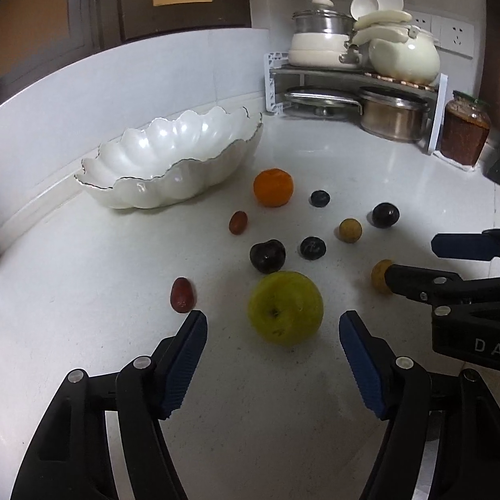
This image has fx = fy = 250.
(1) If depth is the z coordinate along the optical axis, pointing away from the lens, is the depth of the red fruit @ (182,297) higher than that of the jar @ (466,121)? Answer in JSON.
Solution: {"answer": "no"}
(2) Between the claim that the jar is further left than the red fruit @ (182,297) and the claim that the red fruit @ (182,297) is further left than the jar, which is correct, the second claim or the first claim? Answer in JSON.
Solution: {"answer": "the second claim"}
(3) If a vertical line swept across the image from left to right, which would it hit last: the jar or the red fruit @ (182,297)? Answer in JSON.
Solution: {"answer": "the jar"}
